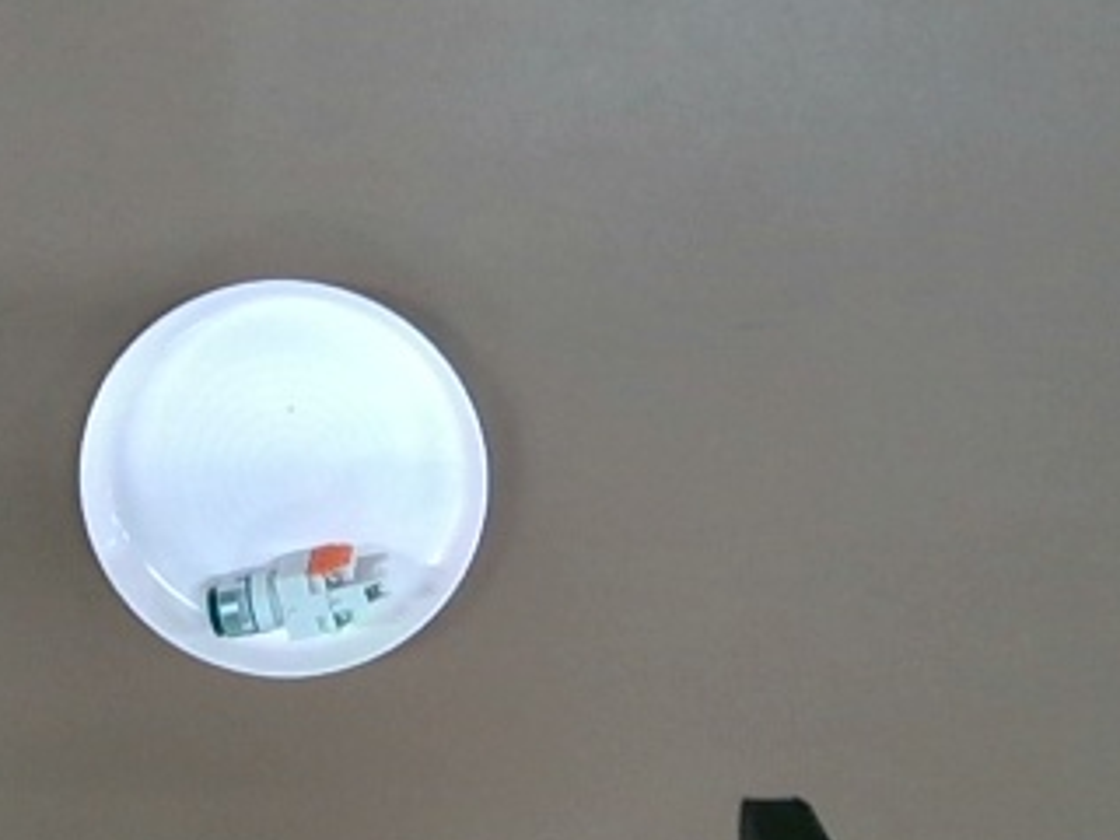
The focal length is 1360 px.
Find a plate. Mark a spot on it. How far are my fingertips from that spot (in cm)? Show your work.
Where the fingertips would meet: pixel (342, 827), depth ~ 16.4 cm
Plate: pixel (278, 418), depth ~ 62.6 cm
Ahead = object depth - fingertip depth = 62.6 - 16.4 = 46.2 cm
Right of the fingertips ~ -6.0 cm
Down from the fingertips ~ -2.1 cm
Total distance = sqrt(ahead**2 + right**2 + down**2) = sqrt(46.2**2 + (-6.0)**2 + (-2.1)**2) = 46.6 cm
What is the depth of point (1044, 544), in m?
0.636
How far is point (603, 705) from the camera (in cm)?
64.9
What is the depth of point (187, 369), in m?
0.621
